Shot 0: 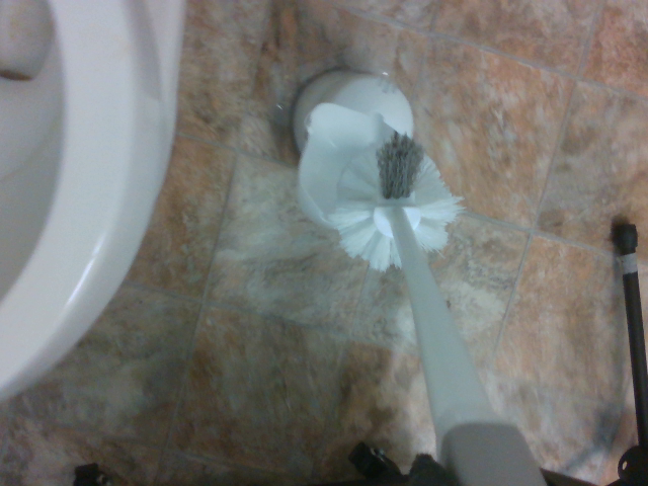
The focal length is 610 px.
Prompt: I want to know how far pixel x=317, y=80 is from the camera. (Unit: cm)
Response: 73.5 cm from the camera.

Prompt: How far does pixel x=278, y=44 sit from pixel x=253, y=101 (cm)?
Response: I'd say 7.5 cm.

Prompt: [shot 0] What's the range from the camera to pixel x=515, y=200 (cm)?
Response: 80.4 cm.

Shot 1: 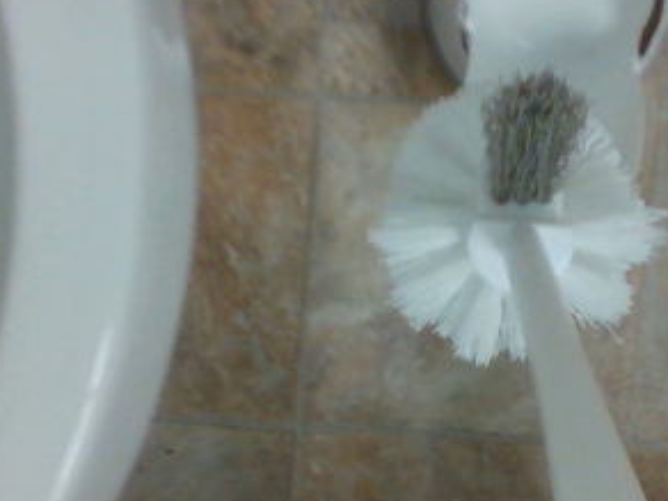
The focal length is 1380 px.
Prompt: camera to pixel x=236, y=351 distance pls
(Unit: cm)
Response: I'd estimate 82.5 cm.

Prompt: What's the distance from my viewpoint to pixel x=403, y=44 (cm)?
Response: 80.8 cm from the camera.

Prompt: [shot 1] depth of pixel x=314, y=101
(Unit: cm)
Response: I'd say 81.1 cm.

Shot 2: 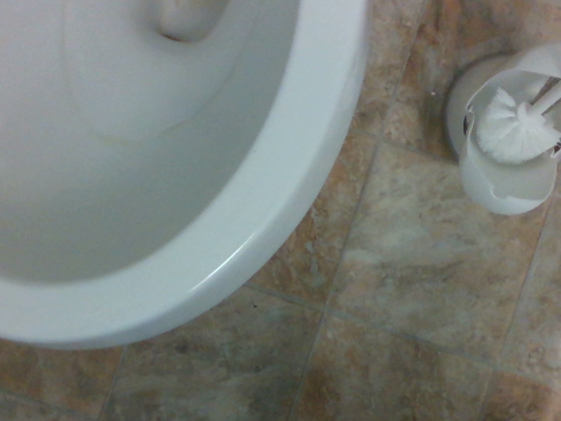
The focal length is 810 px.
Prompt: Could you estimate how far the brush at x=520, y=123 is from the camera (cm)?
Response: Around 77.2 cm.

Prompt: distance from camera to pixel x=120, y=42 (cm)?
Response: It's 73.6 cm away.

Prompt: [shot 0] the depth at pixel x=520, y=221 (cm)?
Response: I'd say 80.8 cm.

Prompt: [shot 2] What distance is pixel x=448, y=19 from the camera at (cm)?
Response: About 90.0 cm.

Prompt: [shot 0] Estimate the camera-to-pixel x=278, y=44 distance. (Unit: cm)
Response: Estimated at 74.9 cm.

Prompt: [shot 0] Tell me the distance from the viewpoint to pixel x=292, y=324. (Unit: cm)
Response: The camera is 79.9 cm from pixel x=292, y=324.

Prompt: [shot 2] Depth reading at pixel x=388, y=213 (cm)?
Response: Maybe 89.2 cm.

